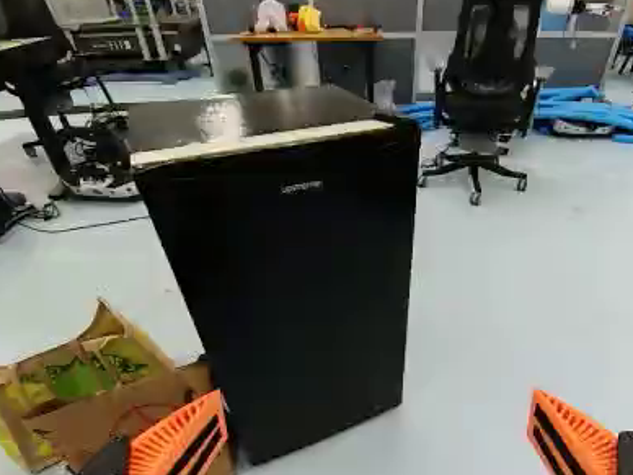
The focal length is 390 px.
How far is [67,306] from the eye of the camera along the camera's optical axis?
167.6 centimetres

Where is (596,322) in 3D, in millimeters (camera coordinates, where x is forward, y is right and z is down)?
(1273, 1030, 300)

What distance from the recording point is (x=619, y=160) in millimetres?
2580

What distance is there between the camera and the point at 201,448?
155 millimetres

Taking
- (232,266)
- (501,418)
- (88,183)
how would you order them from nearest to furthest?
(232,266)
(501,418)
(88,183)

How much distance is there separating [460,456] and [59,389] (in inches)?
42.10

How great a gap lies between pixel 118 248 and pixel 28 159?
182.5 cm

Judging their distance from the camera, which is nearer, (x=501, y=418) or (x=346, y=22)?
(x=501, y=418)

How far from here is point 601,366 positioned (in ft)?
3.598

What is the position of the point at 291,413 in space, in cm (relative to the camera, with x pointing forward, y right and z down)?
(88.4, -6.2, 41.9)

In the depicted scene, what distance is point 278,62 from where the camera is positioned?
350.0 centimetres

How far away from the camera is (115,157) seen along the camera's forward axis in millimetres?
2565

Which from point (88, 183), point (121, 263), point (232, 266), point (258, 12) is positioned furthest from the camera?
point (258, 12)

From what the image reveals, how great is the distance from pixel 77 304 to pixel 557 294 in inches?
75.90

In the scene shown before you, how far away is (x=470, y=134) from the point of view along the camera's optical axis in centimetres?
230.3

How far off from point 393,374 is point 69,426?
0.733 m

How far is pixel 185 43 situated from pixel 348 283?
566.9 centimetres

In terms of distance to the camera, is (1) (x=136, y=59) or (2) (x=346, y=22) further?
(1) (x=136, y=59)

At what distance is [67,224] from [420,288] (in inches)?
75.51

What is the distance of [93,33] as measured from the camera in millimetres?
5288

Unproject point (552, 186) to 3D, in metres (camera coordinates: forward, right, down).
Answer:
(2.287, 1.433, -0.313)

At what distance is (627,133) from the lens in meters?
2.930

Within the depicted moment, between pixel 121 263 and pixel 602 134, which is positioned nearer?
pixel 121 263
